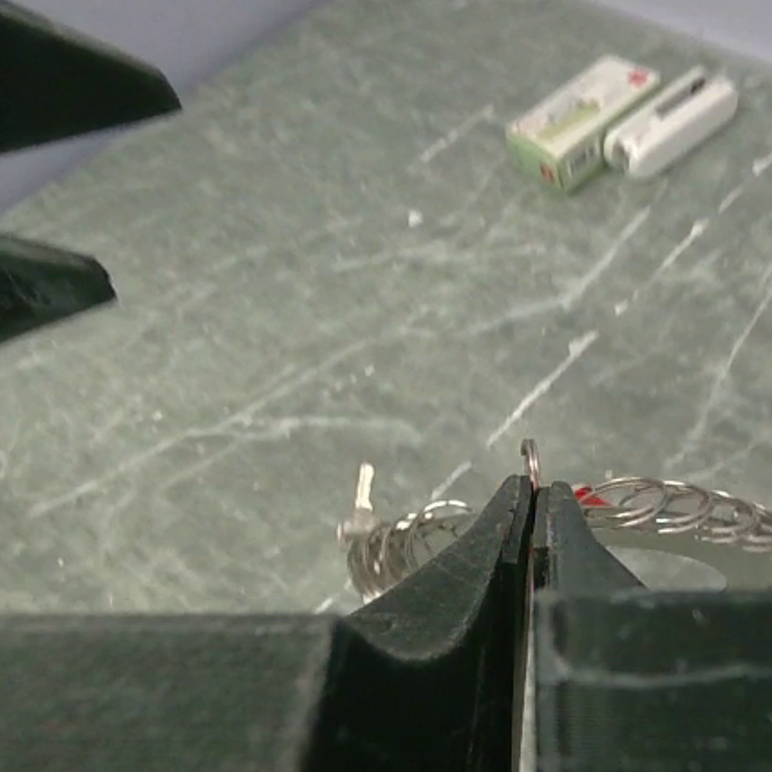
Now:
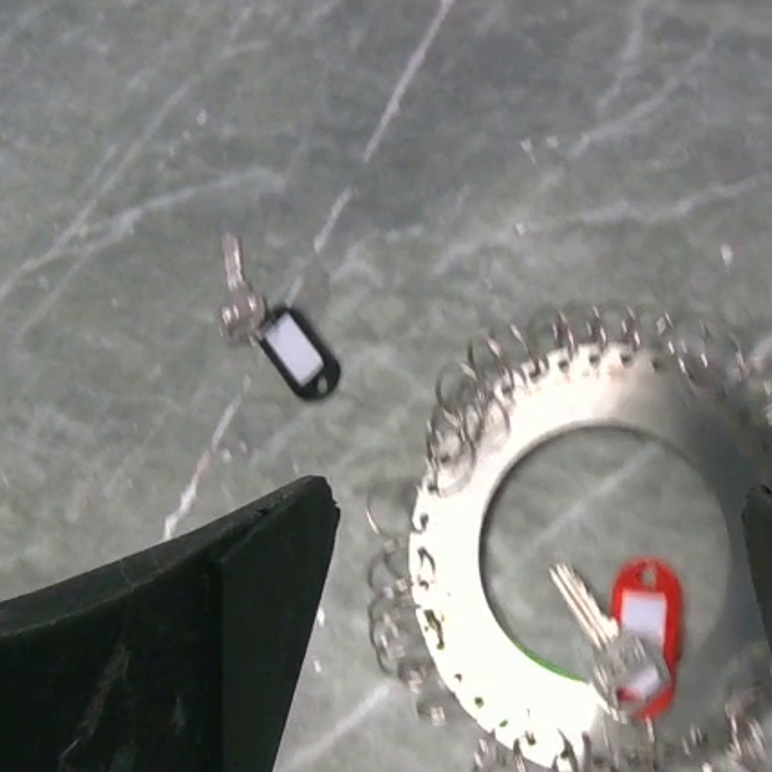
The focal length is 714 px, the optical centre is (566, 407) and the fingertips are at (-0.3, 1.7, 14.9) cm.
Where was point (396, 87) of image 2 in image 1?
[523, 401]
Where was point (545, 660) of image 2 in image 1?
out of view
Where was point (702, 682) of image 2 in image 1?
out of view
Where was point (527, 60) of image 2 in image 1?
[622, 415]
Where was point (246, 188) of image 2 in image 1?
[389, 434]
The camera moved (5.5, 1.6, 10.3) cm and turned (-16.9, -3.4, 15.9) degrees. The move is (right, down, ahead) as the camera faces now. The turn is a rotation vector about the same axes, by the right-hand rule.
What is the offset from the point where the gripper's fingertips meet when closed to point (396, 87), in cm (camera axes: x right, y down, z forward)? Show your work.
In image 1: (523, 401)
Lens distortion: small
Corrected for the turn = (523, 401) rotated by (16.9, 3.4, -15.9) degrees = (534, 193)
Parallax in x = 534 - 396 = 138 px
Pixels from centre = 534 - 566 = -32 px
Depth = (focal length * move right - pixels from centre * move ahead) / parallax = (714 * 5.5 - (-32) * 10.3) / 138 = (3927 - (-329.6)) / 138 = 4256.6 / 138 = 30.8 cm
Right of the camera ~ -7.4 cm
Down from the camera ~ -14.0 cm
From the fingertips = (right, down, depth) - fingertips = (-7.4, -14.0, 30.8) - (-0.3, 1.7, 14.9) = (-7.1, -15.7, 15.9) cm
If I closed now, would that point be between the fingertips? no
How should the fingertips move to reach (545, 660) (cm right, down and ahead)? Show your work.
In image 1: out of view, so can't triangulate
Depth by eye ~ 23.8 cm
Right of the camera = (x - centre x) * depth / focal length = (545 - 566) * 23.8 / 714 = -0.7 cm
Down from the camera = (y - centre y) * depth / focal length = (660 - 407) * 23.8 / 714 = 8.4 cm
From the fingertips = (right, down, depth) - fingertips = (-0.7, 8.4, 23.8) - (-0.3, 1.7, 14.9) = (-0.4, 6.7, 8.9) cm
If I closed now, would that point be between the fingertips? no
